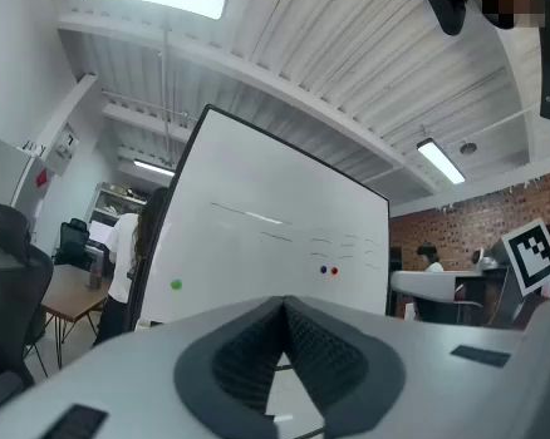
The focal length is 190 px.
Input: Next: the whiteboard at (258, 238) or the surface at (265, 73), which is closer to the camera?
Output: The whiteboard at (258, 238).
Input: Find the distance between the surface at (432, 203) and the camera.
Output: 3.00 m.
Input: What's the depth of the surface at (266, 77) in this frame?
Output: 1.56 m.
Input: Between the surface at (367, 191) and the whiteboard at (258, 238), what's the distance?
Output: 0.78 m.
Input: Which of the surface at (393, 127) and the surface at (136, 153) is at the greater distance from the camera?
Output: The surface at (136, 153).
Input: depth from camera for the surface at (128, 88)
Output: 1.89 m.
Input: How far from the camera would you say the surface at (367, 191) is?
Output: 1.08 m.
